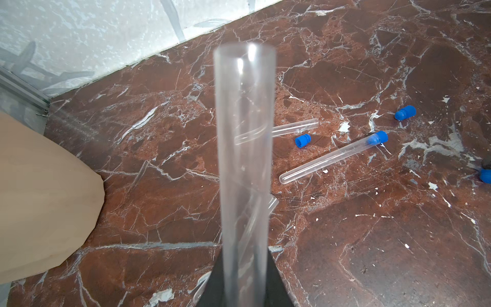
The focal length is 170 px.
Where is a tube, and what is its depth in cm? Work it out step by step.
Location: (379, 138)
Edge pixels: (279, 180), (386, 134)
Apparent size = √((386 − 279)² + (180 − 134)²) = 116 px
True size ≈ 16.0 cm
Depth = focal length × true size ÷ apparent size = 170 × 16.0 ÷ 116 = 23.4 cm
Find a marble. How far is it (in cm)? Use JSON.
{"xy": [381, 226], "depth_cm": 20.9}
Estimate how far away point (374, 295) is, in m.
0.18
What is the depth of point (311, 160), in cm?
25.7
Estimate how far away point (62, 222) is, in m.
0.21
